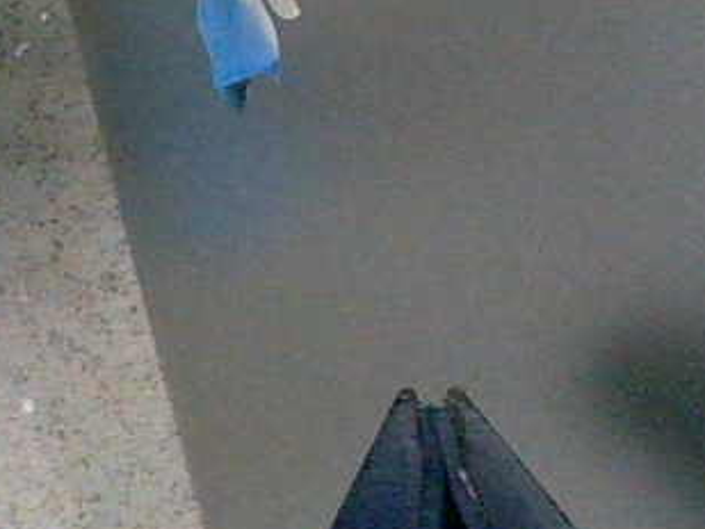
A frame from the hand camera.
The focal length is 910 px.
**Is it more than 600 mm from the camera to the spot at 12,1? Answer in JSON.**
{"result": false}

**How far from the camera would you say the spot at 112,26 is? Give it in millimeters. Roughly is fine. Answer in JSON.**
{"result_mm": 248}

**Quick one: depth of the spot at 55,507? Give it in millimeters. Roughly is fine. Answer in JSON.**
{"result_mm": 273}

